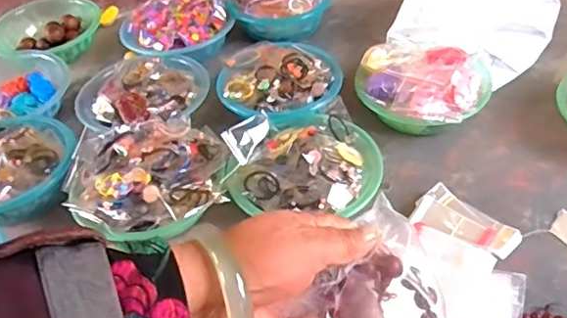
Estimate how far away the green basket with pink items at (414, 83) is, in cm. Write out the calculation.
Endpoints: (354, 82), (492, 93)
Actual size ~ 25.1 cm
Size in the image = sqrt((492 - 354)**2 + (93 - 82)**2) = 138 px
Focal length ~ 540 px
Distance from the camera = focal length * actual size / size in the image = 540 * 25.1 / 138 = 98.2 cm
